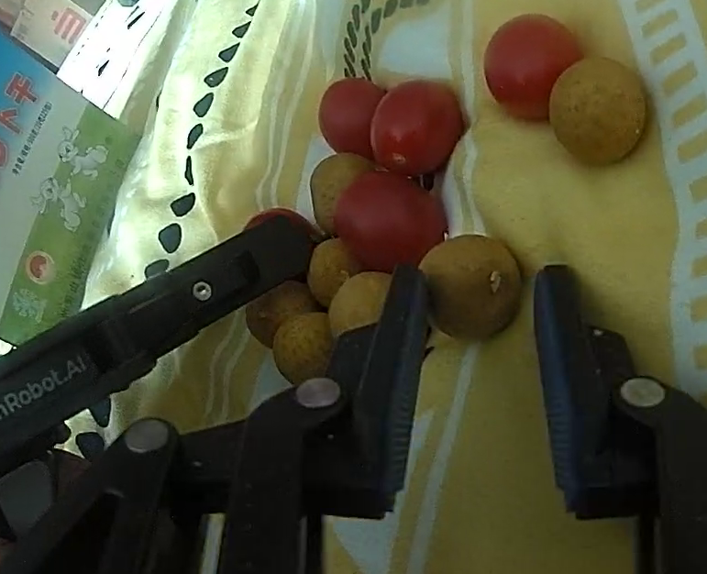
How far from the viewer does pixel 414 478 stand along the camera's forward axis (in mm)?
126

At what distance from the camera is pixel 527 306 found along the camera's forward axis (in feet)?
0.391

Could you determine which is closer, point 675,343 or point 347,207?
point 675,343

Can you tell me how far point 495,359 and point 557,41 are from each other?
7.6 cm

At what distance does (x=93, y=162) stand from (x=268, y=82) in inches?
6.88

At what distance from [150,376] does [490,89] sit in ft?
0.601

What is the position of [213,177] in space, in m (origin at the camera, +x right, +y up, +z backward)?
(-0.067, 0.048, -0.257)

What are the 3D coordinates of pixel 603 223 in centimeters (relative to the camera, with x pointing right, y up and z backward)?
(5.1, 1.2, -10.8)

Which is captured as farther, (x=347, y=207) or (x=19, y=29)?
(x=19, y=29)

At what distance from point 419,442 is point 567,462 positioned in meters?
0.057

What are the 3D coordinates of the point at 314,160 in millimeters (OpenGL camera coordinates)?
(-15, 47, -210)

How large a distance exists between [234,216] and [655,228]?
0.571ft

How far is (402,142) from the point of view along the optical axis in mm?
151

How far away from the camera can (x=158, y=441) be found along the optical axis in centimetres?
8.0

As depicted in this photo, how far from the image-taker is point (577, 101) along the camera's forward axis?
0.356 ft

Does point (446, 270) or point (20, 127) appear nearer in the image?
point (446, 270)

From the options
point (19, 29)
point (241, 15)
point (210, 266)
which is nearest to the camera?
point (210, 266)

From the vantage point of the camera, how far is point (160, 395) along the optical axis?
0.728 feet

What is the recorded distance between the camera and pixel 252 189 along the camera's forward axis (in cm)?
23.1

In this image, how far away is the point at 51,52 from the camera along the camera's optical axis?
1588 millimetres

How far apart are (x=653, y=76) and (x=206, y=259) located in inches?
4.99

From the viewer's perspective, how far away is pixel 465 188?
0.142 metres

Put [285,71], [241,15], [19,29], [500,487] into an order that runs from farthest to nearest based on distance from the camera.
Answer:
1. [19,29]
2. [241,15]
3. [285,71]
4. [500,487]
